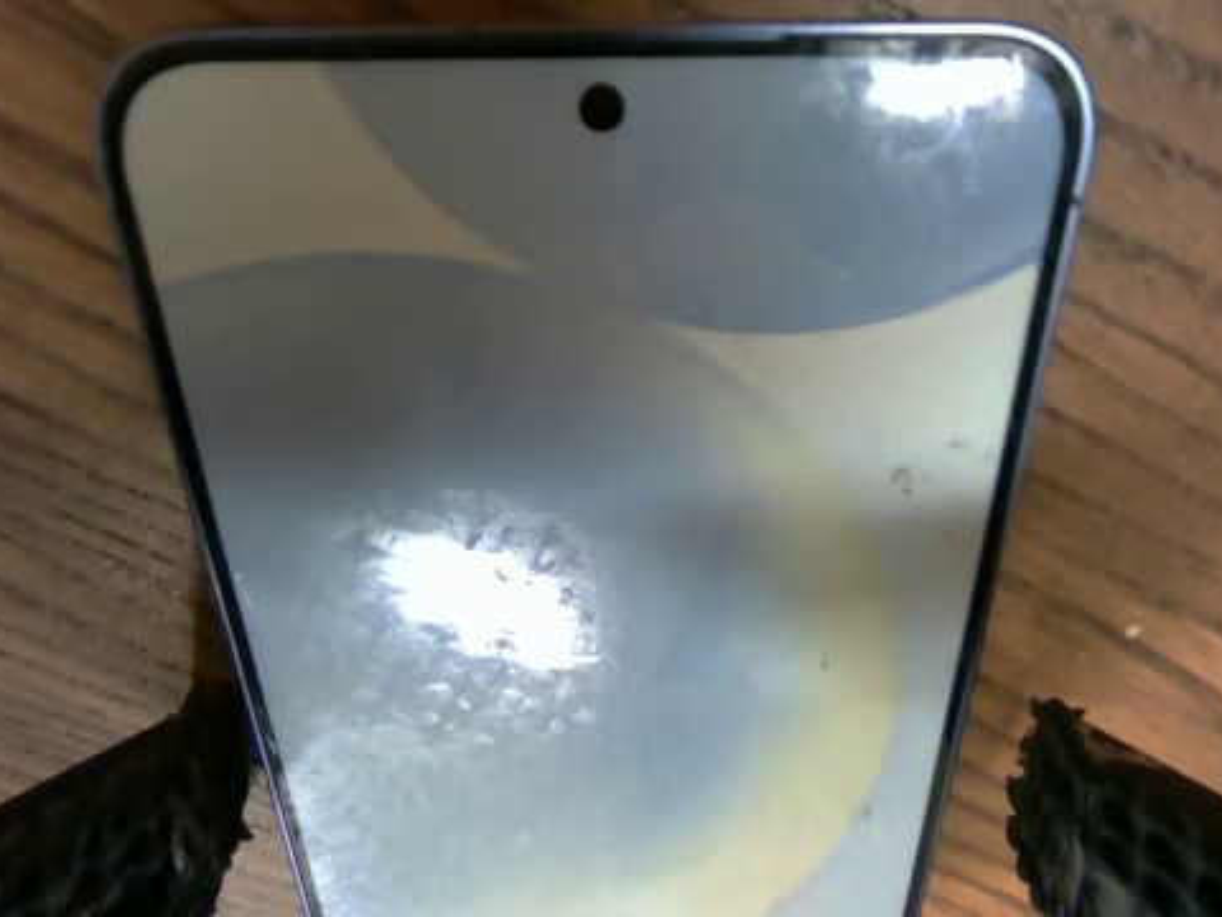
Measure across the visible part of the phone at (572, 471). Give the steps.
True size ≈ 8.0 cm
Edge pixels: (184, 471), (1017, 471)
Size in pixels = 1017 − 184 = 833 px
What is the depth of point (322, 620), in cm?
8.4
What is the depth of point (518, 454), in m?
0.077
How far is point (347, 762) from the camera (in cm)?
9.2
